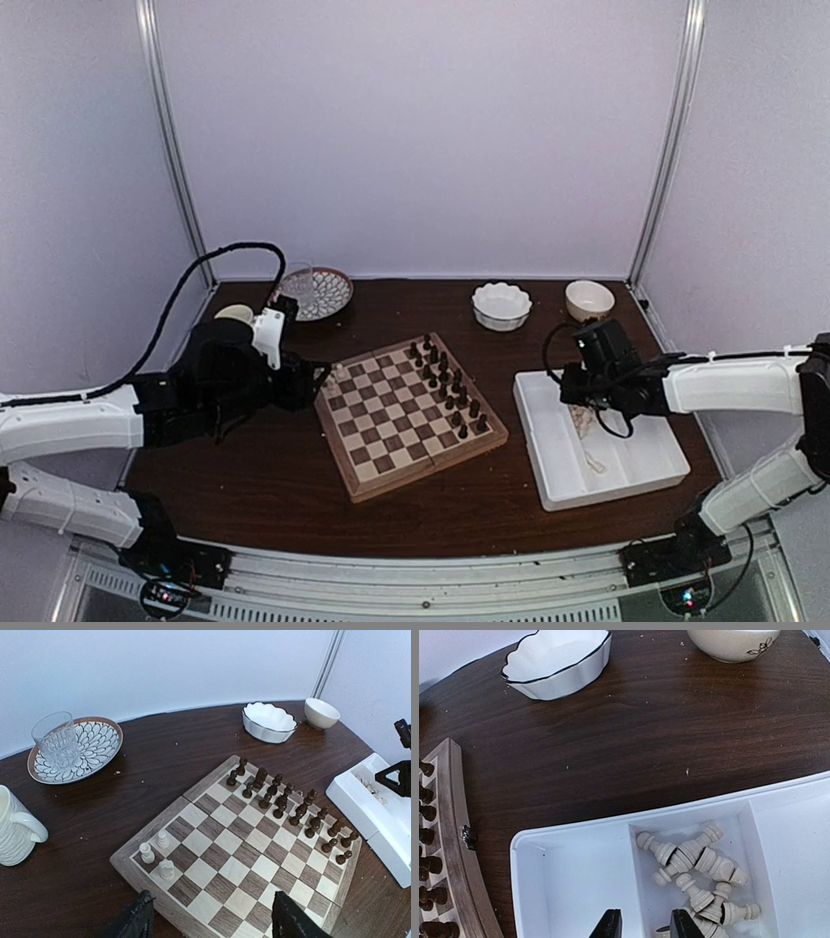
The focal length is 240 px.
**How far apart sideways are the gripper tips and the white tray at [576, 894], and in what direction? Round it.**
Left: 0.05m.

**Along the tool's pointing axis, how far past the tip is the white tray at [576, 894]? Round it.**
0.06m.

